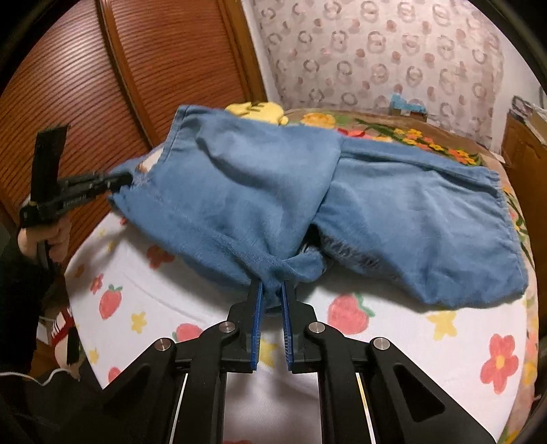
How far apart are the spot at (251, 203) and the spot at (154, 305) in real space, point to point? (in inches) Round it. About 6 in apart.
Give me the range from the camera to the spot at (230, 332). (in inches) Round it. Approximately 3 in.
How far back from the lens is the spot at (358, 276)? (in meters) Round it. I'd estimate 0.16 m.
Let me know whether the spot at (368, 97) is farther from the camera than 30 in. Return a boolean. True
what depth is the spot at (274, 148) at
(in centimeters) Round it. It's 26 cm away.
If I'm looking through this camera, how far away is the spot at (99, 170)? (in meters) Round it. About 0.60 m from the camera.
